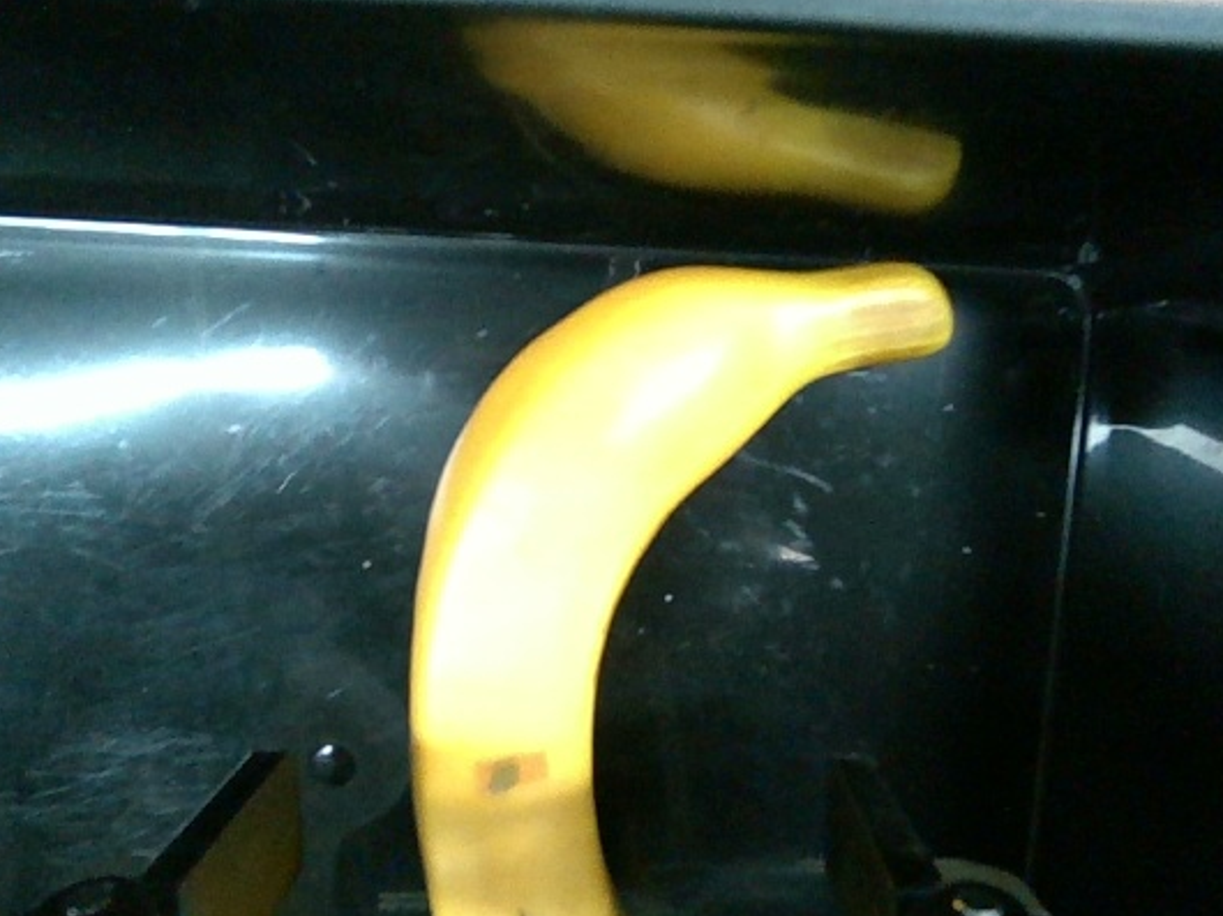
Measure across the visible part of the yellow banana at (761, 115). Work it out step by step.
Actual size ≈ 5.7 cm
Endpoints: (491, 82), (956, 139)
Apparent size = √((956 − 491)² + (139 − 82)²) = 468 px
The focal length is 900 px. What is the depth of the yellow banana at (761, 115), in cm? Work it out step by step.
Depth = focal length × actual size / apparent size = 900 × 5.7 / 468 = 11.0 cm
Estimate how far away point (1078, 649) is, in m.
0.18
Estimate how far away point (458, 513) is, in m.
0.14
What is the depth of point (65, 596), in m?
0.18
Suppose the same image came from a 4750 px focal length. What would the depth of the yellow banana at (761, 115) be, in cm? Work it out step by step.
Depth = focal length × actual size / apparent size = 4750 × 5.7 / 468 = 57.9 cm
